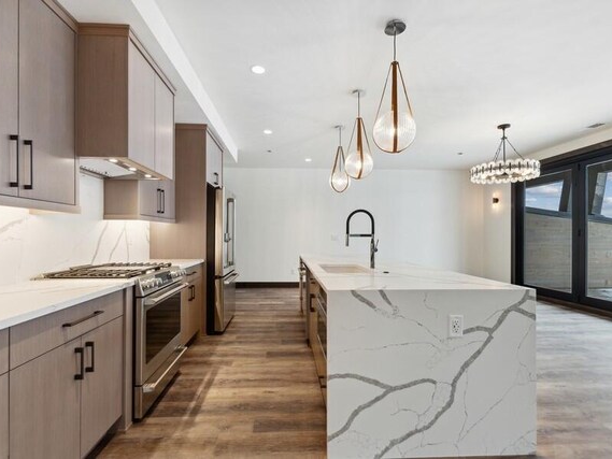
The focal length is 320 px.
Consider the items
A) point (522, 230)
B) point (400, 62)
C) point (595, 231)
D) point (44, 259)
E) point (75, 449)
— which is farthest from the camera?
point (522, 230)

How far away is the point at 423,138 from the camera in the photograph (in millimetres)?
4963

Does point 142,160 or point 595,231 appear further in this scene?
point 595,231

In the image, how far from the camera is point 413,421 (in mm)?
1686

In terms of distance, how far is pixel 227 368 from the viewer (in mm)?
2798

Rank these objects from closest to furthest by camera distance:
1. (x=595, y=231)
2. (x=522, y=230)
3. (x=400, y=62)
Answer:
(x=400, y=62)
(x=595, y=231)
(x=522, y=230)

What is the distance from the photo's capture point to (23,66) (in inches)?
58.4

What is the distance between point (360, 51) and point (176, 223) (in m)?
2.50

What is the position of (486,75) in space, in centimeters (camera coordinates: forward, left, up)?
(300, -164, 140)

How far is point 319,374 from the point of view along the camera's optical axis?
2311 millimetres

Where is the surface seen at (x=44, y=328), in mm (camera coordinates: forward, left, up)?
(1264, 1049, -396)

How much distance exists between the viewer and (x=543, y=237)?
5.97 m

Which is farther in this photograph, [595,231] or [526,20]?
[595,231]

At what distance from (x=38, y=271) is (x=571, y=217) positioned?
6.92 meters

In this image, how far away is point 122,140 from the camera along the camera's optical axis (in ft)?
6.40

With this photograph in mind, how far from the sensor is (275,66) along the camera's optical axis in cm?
278

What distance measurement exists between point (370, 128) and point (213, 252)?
2.69m

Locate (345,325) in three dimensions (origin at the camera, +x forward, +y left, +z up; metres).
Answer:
(1.67, -0.20, -0.49)

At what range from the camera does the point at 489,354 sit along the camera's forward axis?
5.65 feet

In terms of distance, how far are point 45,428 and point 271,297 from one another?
4689mm

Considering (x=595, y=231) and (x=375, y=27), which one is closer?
(x=375, y=27)

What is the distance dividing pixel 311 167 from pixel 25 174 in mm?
5696

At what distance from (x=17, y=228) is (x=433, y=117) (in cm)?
420
